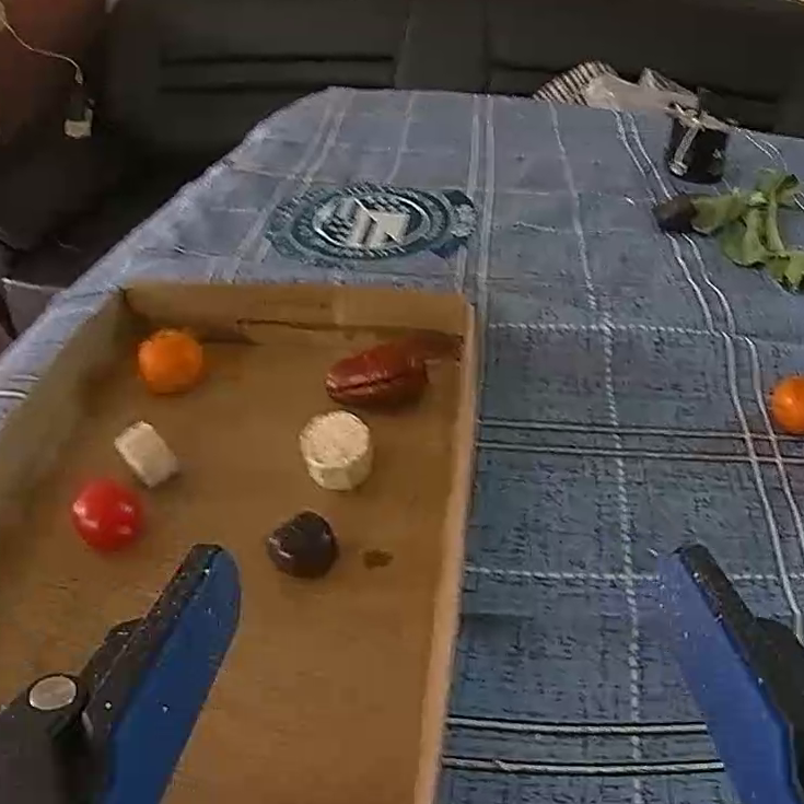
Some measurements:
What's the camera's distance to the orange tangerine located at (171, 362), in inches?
12.5 in.
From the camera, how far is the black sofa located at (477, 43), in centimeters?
Estimated at 127.4 cm.
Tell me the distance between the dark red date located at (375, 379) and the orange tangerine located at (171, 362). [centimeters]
Best guess: 10.6 cm.
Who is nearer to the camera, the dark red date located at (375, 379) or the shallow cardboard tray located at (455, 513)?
The shallow cardboard tray is in front.
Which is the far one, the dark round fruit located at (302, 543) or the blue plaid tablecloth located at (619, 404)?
The blue plaid tablecloth lies farther out.
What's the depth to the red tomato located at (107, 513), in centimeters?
The depth is 23.9 cm.
